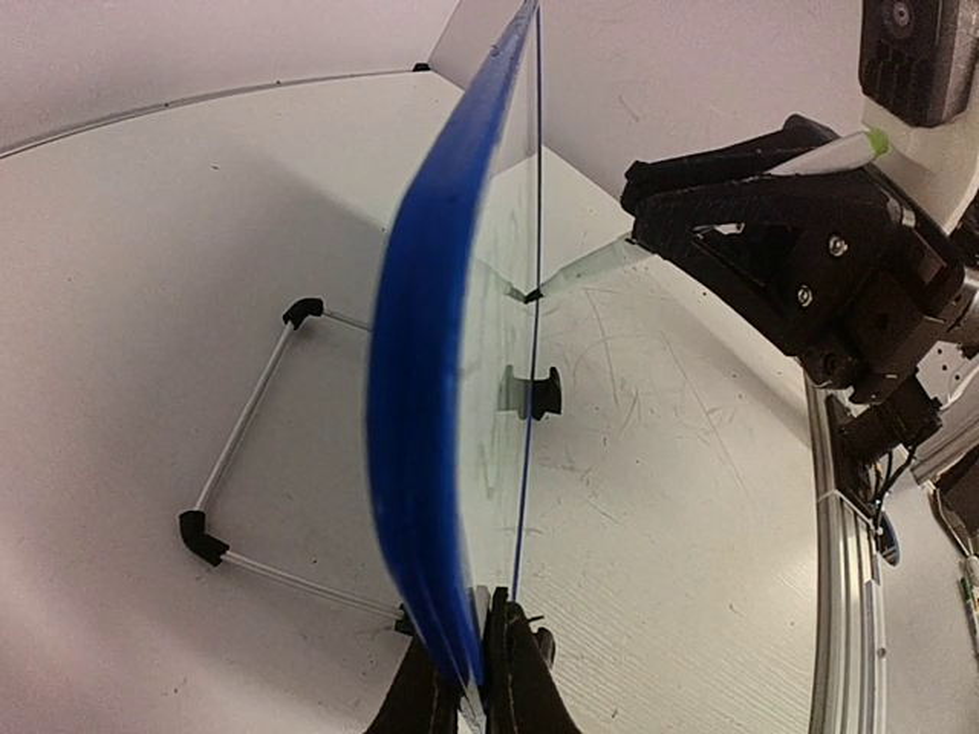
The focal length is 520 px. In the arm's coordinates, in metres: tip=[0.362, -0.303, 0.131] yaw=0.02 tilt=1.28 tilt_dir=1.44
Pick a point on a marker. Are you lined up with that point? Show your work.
Marker: at (848, 153)
Where the gripper would land if it went straight down: (335, 693)
Gap right in the picture ≈ 0.079 m
Gap up in the picture ≈ 0.105 m
Picture right, in the arm's axes = (cos(yaw), sin(yaw)) = (cos(0.02), sin(0.02)) = (1.000, 0.020)
Picture up, in the arm's axes = (-sin(yaw), cos(yaw)) = (-0.020, 1.000)
Move = gap right * picture right + gap up * picture up = 0.079 * (1.000, 0.020) + 0.105 * (-0.020, 1.000) = (0.077, 0.107) m
Goal = tip + move = (0.362, -0.303) + (0.077, 0.107) = (0.439, -0.196) m
Distance to move = sqrt(0.077^2 + 0.107^2) = 0.132 m
Lined up (within 0.02 m)? 0.132 >= 0.02, so no
